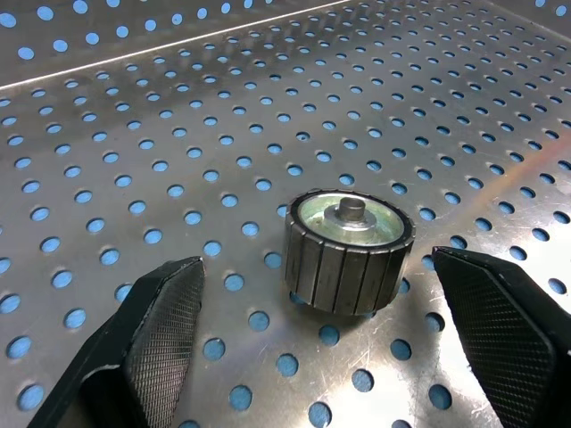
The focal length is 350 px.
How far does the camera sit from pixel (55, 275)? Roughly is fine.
11 cm
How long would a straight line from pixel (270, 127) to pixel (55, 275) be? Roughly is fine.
10 cm
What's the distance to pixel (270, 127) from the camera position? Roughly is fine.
16 cm
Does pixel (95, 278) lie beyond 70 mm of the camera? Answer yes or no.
yes
